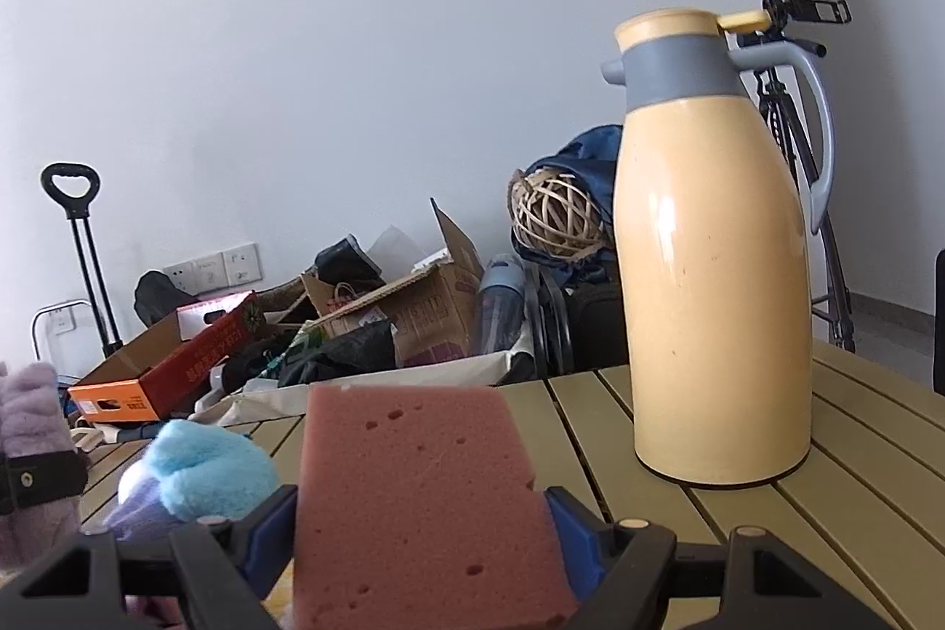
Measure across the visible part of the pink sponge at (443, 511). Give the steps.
True size ≈ 6.0 cm
Opposite edges: (296, 520), (547, 506)
Apparent size = √((547 - 296)² + (520 - 506)²) = 251 px
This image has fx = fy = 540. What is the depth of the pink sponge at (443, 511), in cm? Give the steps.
Distance = focal length × true size / apparent size = 540 × 6.0 / 251 = 12.9 cm
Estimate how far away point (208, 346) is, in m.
0.861
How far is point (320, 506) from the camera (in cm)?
12.4
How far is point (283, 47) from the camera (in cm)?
107.2
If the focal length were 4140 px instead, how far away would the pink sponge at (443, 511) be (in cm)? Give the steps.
Distance = focal length × true size / apparent size = 4140 × 6.0 / 251 = 99.0 cm
